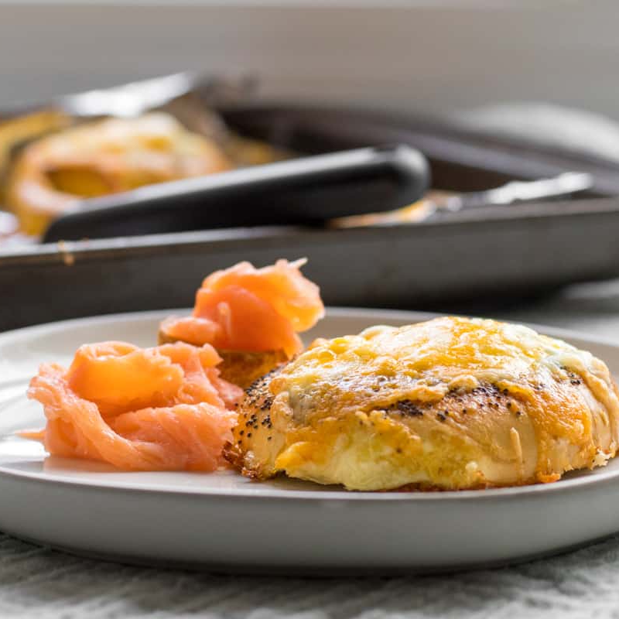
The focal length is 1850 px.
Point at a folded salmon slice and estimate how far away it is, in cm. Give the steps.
Pixel: (138, 406)
Endpoints: (27, 394), (235, 414)
Span in pixels = √((235 − 27)² + (414 − 394)²) = 209 px
True span ≈ 5.2 cm
Depth = focal length × true span ÷ span in pixels = 1850 × 5.2 ÷ 209 = 46.0 cm
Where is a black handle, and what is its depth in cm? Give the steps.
Pixel: (258, 196)
Endpoints: (46, 232), (427, 171)
Span in pixels = √((427 − 46)² + (232 − 171)²) = 386 px
True span ≈ 13.3 cm
Depth = focal length × true span ÷ span in pixels = 1850 × 13.3 ÷ 386 = 63.7 cm
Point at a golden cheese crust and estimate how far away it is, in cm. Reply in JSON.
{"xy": [432, 409], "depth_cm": 42.3}
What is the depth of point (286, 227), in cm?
64.0
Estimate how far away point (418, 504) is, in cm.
39.5
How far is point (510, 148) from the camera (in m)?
0.85
